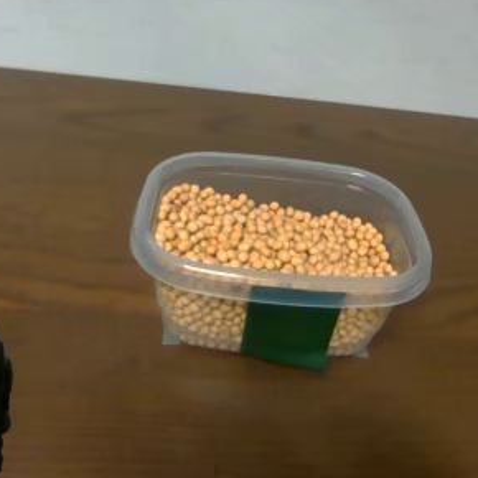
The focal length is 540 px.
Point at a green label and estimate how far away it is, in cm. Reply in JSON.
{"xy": [287, 335], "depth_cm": 27.6}
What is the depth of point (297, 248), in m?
0.299
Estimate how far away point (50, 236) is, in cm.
36.3
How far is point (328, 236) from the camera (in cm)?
31.5
